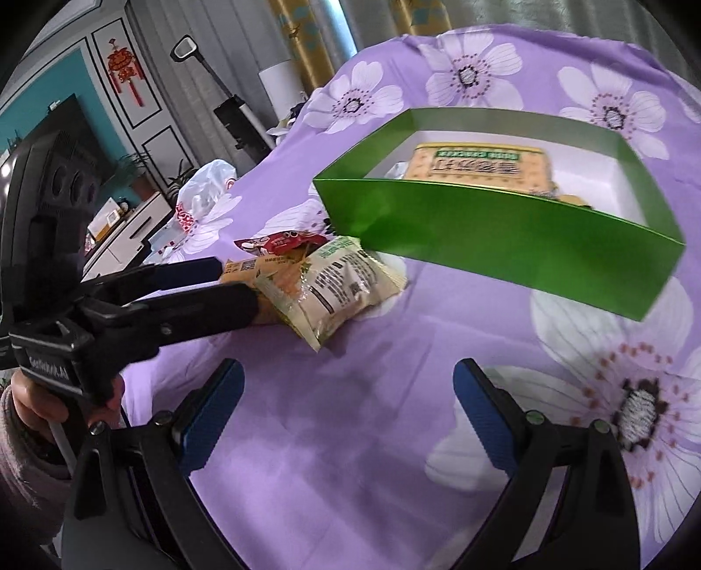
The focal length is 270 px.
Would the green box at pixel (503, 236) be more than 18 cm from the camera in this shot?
No
